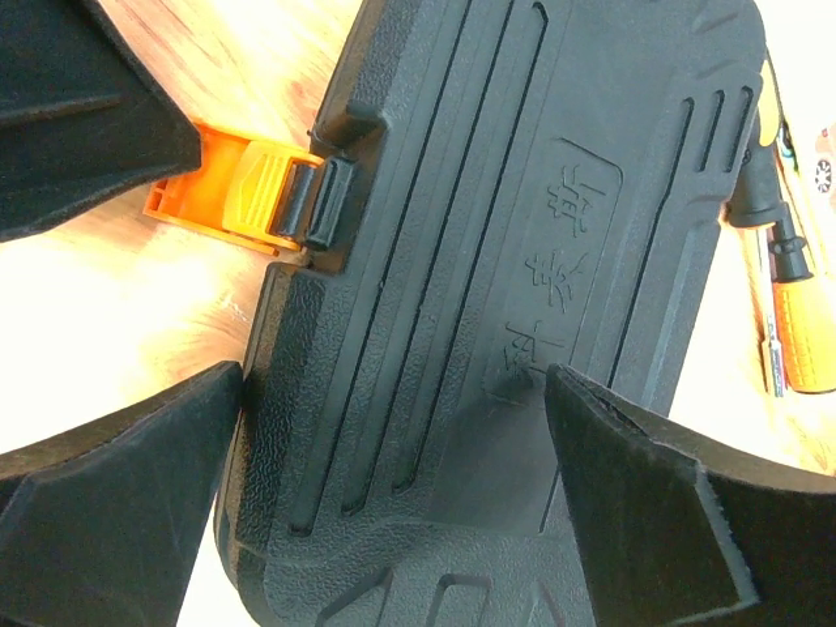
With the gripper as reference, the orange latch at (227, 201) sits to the left.
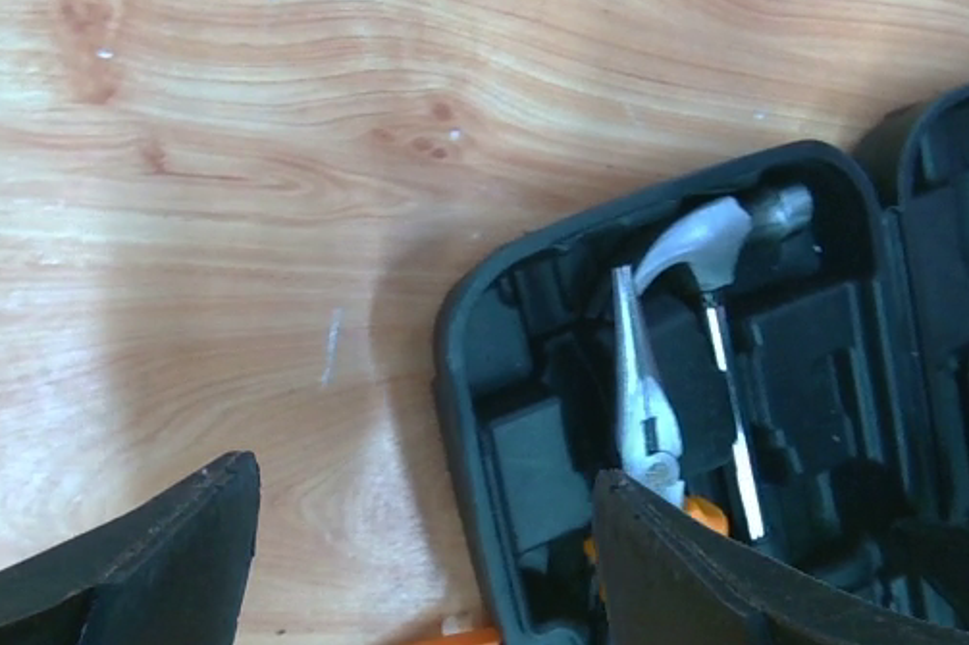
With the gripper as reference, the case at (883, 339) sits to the right.
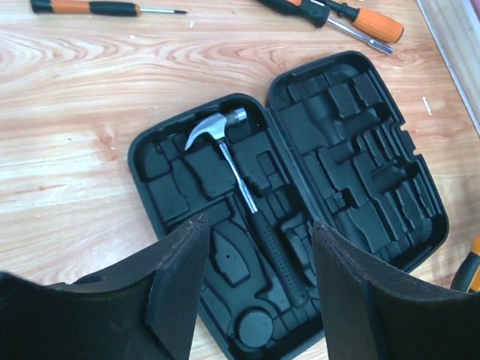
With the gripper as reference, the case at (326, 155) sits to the right.
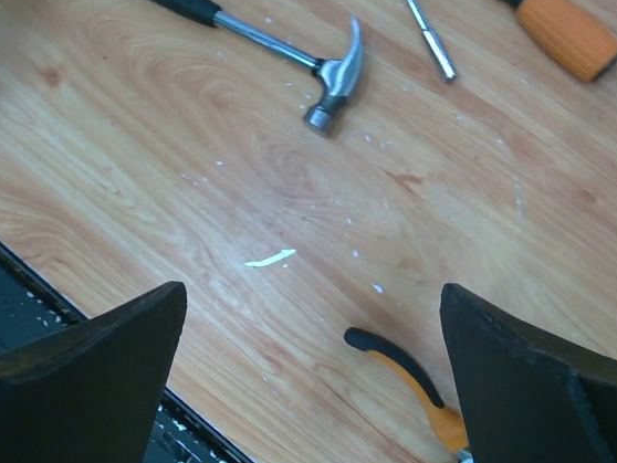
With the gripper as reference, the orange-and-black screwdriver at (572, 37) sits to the right.
